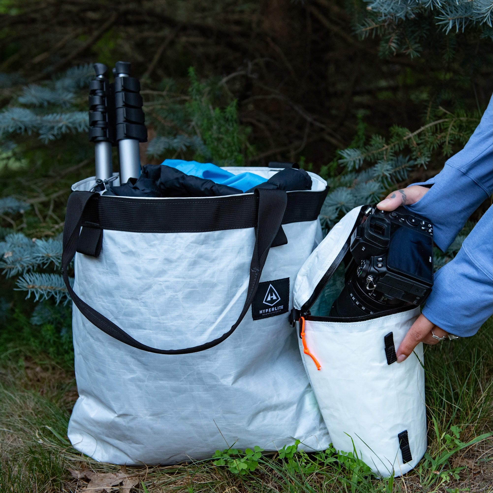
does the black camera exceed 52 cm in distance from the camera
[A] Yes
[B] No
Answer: A
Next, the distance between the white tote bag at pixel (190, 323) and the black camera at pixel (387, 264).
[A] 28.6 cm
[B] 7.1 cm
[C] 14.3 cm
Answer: A
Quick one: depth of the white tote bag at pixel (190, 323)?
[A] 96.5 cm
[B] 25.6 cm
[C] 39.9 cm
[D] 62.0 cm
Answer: A
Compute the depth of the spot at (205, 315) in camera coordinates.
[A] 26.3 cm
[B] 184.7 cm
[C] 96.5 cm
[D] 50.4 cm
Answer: C
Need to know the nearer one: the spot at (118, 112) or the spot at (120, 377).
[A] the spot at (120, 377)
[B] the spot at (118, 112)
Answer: A
